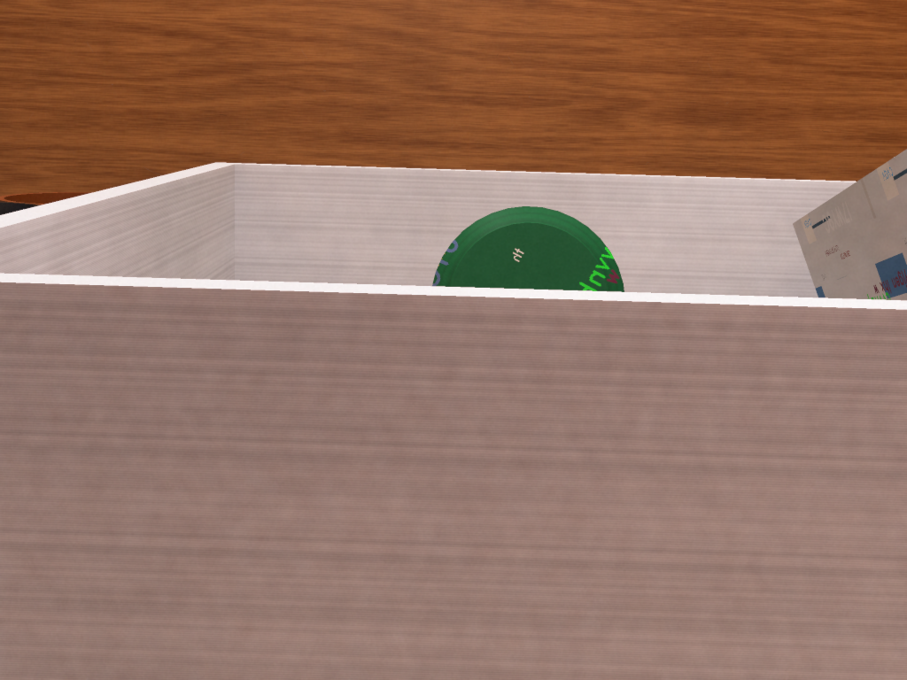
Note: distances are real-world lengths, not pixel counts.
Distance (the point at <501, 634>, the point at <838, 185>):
43 cm
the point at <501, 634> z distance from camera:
23 cm
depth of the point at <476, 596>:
23 cm
